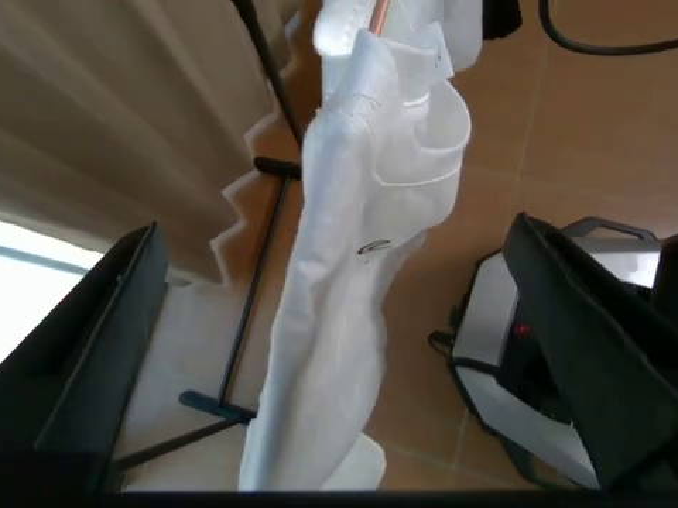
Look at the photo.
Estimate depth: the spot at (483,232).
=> 1.4 m
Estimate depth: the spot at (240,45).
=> 1.2 m
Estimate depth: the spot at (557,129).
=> 1.4 m
